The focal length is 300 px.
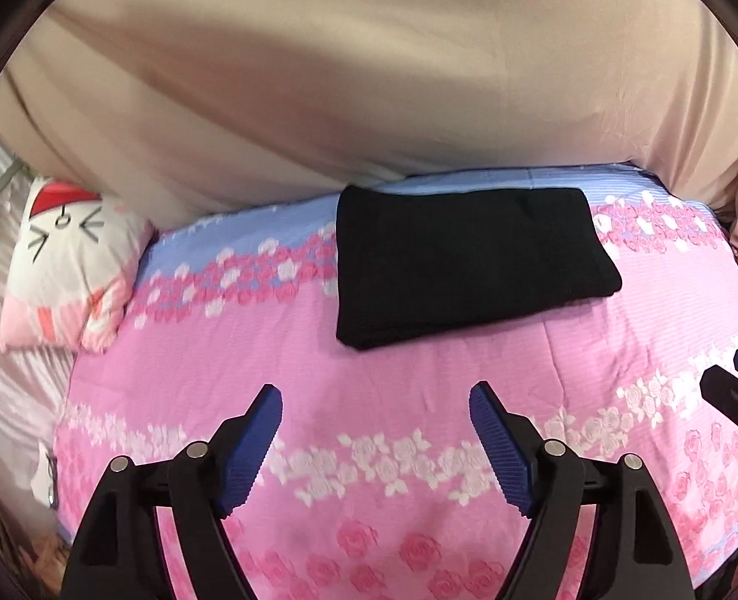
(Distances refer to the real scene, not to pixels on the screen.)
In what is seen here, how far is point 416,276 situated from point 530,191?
0.245m

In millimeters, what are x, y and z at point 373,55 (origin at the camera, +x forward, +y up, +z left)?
(224, 243, -2)

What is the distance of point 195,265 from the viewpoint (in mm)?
468

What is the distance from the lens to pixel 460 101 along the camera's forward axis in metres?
0.274

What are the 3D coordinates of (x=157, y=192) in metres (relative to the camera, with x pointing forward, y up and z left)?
(0.433, 0.205, 0.398)

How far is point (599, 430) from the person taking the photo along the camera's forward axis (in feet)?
0.686

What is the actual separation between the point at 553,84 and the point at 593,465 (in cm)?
37.3

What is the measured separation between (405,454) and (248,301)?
0.282 meters

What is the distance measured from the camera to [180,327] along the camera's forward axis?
388mm

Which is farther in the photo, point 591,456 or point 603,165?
point 603,165

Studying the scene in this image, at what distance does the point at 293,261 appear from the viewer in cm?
41.9

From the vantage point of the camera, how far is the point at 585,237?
1.090 ft

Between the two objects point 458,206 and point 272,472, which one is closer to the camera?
point 272,472

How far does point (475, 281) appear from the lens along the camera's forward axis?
0.325 meters

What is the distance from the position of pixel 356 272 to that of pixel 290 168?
0.210 metres

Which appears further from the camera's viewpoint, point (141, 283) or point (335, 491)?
point (141, 283)

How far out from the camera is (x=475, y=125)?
1.019 ft

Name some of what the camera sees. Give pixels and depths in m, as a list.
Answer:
- pink floral bedspread (414,401): 0.274 m
- beige curtain (375,97): 0.279 m
- black pants (466,266): 0.339 m
